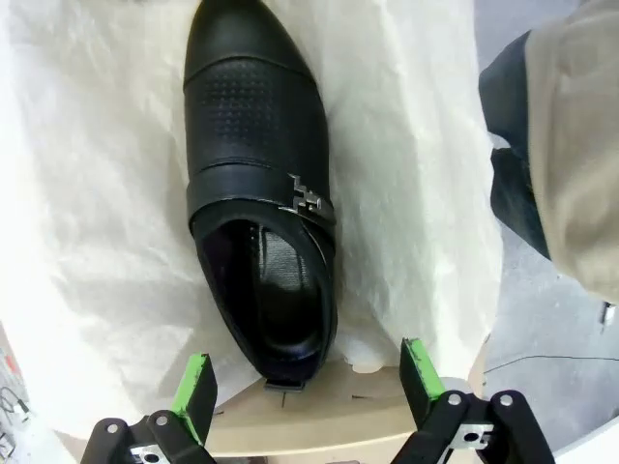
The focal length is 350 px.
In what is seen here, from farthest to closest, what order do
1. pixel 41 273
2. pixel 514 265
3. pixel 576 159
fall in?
pixel 514 265 → pixel 576 159 → pixel 41 273

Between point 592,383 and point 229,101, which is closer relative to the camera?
point 229,101

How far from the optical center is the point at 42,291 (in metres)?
0.182

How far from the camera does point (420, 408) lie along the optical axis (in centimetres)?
10.4

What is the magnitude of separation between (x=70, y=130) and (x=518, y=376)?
1.729 meters

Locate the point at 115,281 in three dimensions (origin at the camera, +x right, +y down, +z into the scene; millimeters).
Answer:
(-116, 24, 189)

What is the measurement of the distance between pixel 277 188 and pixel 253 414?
0.169 m

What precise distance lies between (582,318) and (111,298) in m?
1.762

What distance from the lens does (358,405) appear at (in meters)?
0.219

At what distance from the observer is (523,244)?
45.99 inches

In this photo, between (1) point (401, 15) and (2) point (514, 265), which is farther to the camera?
(2) point (514, 265)

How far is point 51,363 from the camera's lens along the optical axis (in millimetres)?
214

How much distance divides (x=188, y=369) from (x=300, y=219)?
3.29 inches

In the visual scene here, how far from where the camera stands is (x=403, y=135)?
140 mm

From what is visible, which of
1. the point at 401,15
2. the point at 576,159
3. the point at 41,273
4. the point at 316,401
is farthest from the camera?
the point at 576,159

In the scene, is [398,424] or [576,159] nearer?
[398,424]

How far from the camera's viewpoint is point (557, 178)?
30.6cm

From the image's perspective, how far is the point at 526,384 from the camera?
1.326 m

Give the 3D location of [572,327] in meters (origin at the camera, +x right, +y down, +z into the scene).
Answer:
(1.205, 0.389, 1.248)

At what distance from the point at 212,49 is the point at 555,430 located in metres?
2.244

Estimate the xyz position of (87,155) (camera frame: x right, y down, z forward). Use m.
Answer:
(-0.126, -0.050, 0.169)

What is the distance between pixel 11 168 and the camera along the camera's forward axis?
0.498 feet

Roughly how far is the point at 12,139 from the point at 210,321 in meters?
0.176
